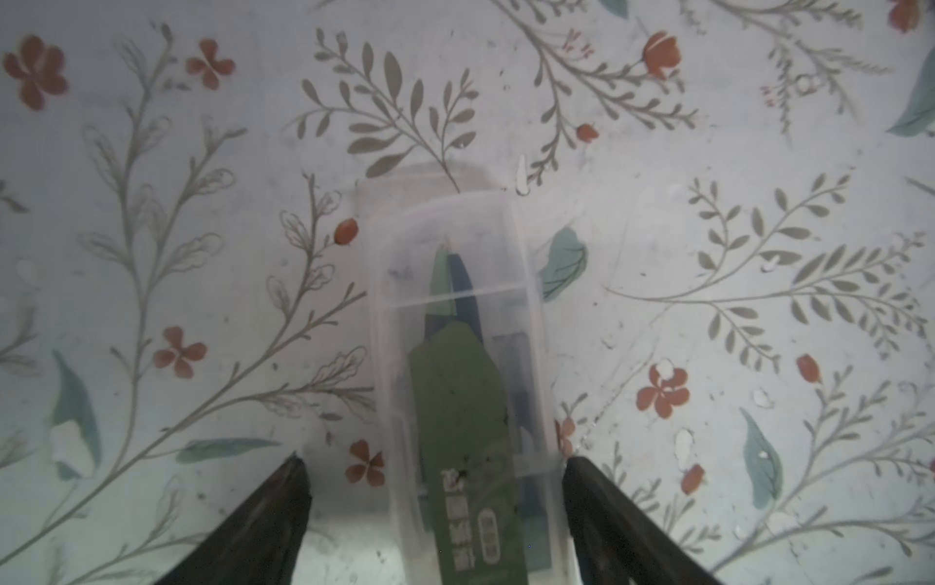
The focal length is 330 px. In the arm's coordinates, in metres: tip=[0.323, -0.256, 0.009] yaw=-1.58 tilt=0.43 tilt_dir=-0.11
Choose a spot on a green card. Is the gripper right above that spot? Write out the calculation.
Green card: pixel (462, 417)
Spot straight below the gripper: (445, 473)
Offset right in the picture ~ 0.004 m
Offset up in the picture ~ 0.021 m
Picture right, in the arm's axes = (cos(yaw), sin(yaw)) = (cos(-1.58), sin(-1.58)) = (-0.009, -1.000)
Picture up, in the arm's axes = (-sin(yaw), cos(yaw)) = (1.000, -0.009)
Move = offset right * picture right + offset up * picture up = 0.004 * (-0.009, -1.000) + 0.021 * (1.000, -0.009) = (0.021, -0.004) m
Target = tip + move = (0.323, -0.256) + (0.021, -0.004) = (0.344, -0.260) m
Length of the move = sqrt(0.021**2 + (-0.004)**2) = 0.021 m
Lined up (within 0.02 m)? 0.021 >= 0.02, so no
